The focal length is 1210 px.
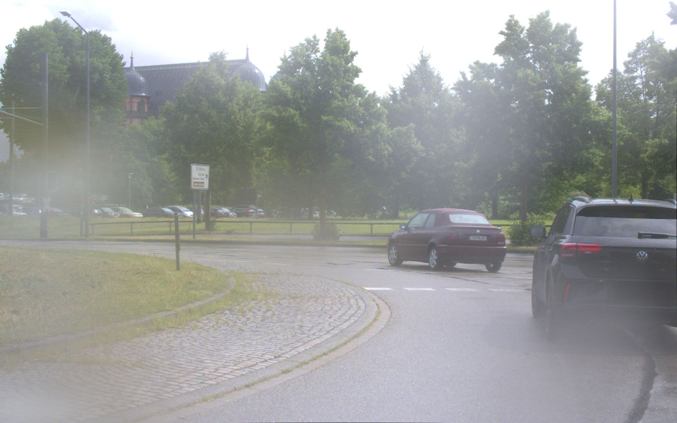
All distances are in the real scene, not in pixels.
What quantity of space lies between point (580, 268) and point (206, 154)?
53.0 meters

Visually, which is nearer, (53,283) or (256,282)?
(53,283)

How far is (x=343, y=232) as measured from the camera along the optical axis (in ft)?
175

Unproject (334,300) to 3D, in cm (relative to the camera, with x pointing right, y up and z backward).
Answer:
(-3, -126, -1643)

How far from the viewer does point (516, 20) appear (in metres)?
46.5

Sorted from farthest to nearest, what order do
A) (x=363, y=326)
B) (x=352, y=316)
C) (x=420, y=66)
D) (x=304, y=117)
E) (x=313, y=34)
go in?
(x=420, y=66), (x=313, y=34), (x=304, y=117), (x=352, y=316), (x=363, y=326)

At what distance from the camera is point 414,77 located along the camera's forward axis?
60.2 m

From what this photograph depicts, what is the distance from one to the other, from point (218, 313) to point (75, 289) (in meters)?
2.35

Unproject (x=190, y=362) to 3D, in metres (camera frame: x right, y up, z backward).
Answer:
(-1.19, -1.26, -9.84)

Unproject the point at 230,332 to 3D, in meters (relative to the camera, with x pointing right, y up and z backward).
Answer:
(-1.07, -1.26, -12.23)

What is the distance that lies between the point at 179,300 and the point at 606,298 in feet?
16.1

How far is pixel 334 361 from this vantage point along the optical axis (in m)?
10.8

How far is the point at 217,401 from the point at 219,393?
10.9 inches

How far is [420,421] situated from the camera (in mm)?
7967

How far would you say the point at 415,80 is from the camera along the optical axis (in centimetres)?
6021

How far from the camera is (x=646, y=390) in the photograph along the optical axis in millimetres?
9601

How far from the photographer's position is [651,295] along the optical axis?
39.5 ft

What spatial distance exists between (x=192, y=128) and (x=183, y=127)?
1.46 metres

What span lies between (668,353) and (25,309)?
660 cm

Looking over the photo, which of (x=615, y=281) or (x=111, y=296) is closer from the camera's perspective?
(x=615, y=281)

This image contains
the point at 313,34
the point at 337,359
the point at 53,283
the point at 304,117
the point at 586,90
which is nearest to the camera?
the point at 337,359

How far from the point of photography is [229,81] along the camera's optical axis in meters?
64.1

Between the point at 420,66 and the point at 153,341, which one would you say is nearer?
the point at 153,341
